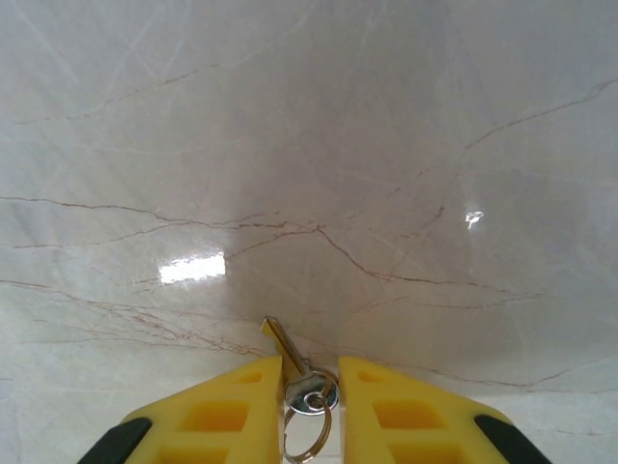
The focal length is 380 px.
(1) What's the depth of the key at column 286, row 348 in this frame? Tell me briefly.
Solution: The camera is 9.0cm from the key at column 286, row 348.
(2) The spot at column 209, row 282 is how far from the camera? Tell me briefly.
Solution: That's 8.5cm.
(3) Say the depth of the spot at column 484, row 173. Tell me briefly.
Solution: 6.9cm from the camera.
